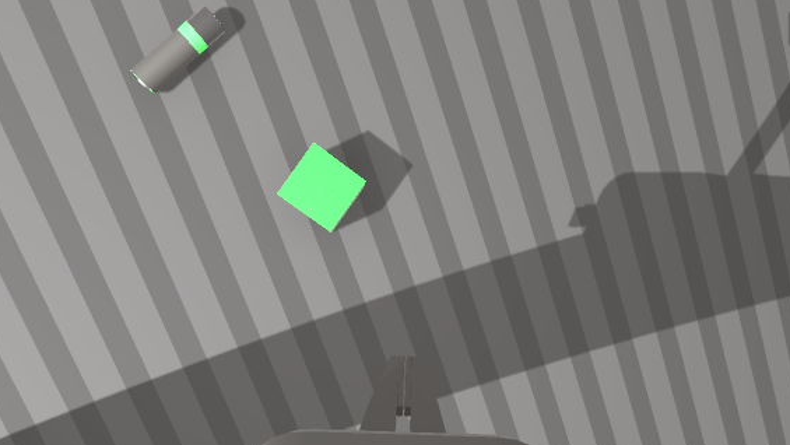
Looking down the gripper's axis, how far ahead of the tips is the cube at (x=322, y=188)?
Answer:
0.149 m
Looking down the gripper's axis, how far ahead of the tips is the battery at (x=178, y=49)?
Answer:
0.198 m
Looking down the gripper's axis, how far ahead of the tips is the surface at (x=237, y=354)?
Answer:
0.119 m
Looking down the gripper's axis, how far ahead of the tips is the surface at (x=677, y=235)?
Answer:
0.217 m
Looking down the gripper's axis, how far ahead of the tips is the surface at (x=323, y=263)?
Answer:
0.161 m
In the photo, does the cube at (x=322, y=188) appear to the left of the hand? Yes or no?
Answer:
yes
